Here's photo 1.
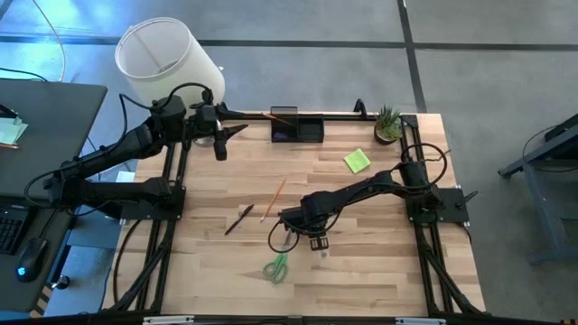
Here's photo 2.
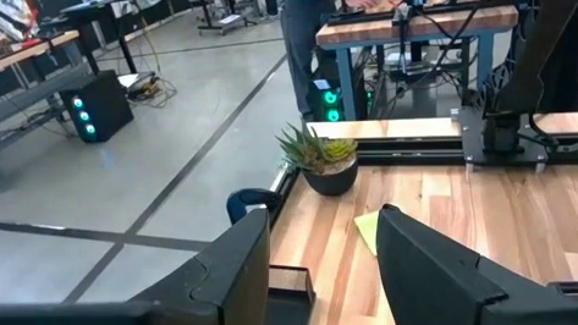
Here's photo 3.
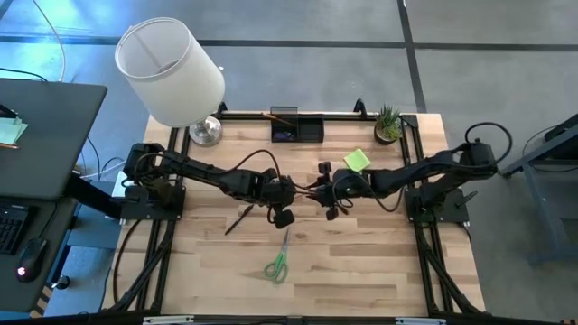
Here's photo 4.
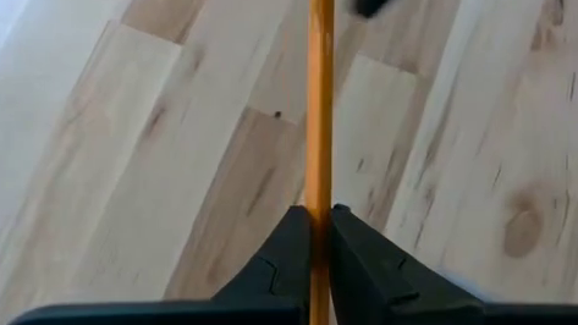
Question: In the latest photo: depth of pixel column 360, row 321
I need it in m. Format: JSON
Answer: {"result_m": 0.07}

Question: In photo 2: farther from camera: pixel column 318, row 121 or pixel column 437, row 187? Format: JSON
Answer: {"result": "pixel column 318, row 121"}

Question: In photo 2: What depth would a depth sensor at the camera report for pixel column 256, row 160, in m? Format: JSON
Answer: {"result_m": 2.56}

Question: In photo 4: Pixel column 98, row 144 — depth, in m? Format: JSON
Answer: {"result_m": 0.20}

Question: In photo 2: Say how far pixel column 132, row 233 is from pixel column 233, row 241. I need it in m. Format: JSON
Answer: {"result_m": 2.25}

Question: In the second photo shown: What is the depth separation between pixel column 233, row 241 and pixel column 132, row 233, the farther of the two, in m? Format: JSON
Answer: {"result_m": 2.06}

